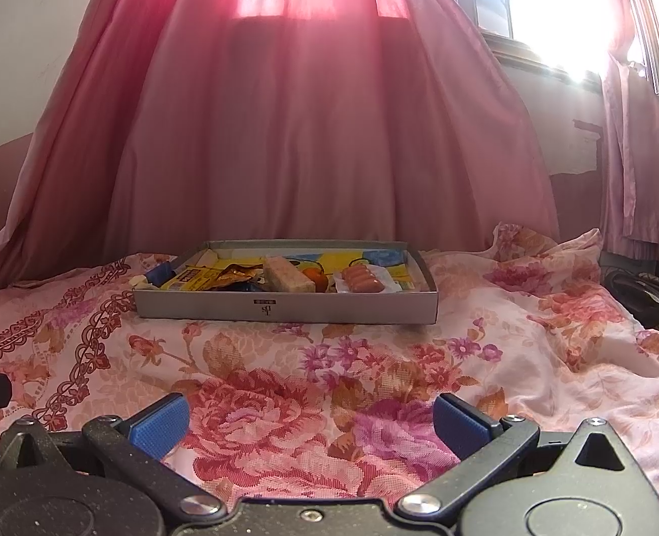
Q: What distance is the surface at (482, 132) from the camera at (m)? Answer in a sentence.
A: From where the picture was taken, the surface at (482, 132) is about 0.567 m away.
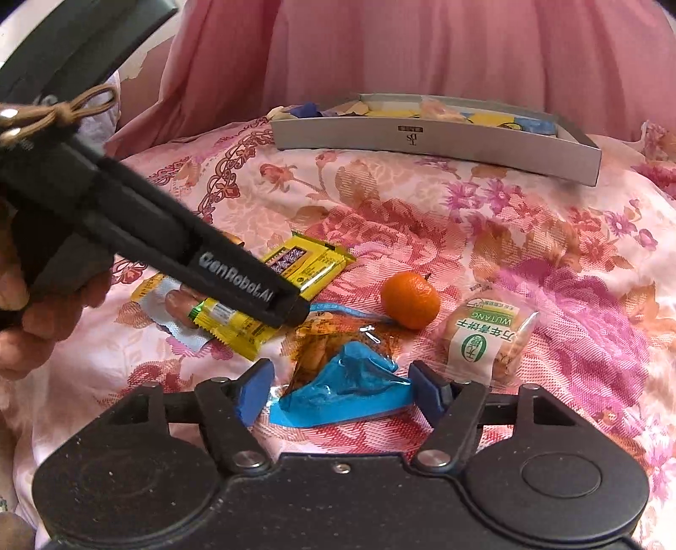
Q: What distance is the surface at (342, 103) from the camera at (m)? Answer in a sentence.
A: From where the picture was taken, the surface at (342, 103) is about 0.460 m away.
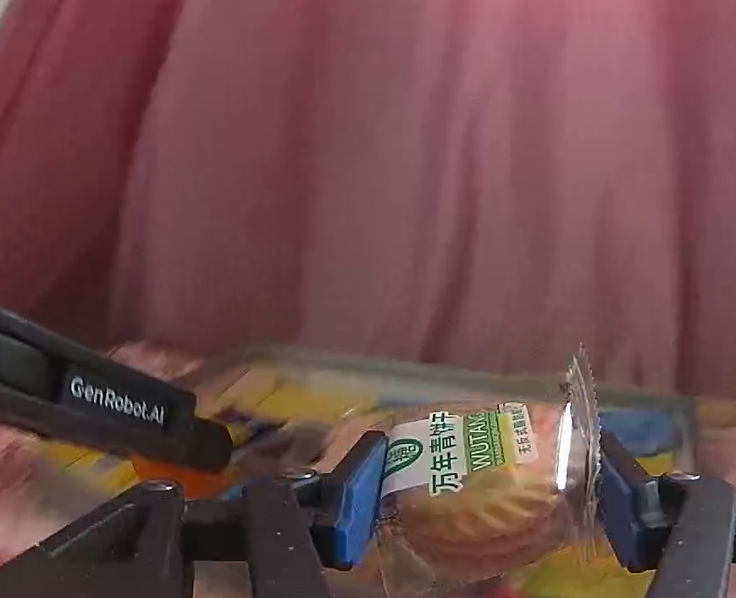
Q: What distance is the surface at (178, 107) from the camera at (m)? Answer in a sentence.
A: From where the picture was taken, the surface at (178, 107) is about 0.580 m away.
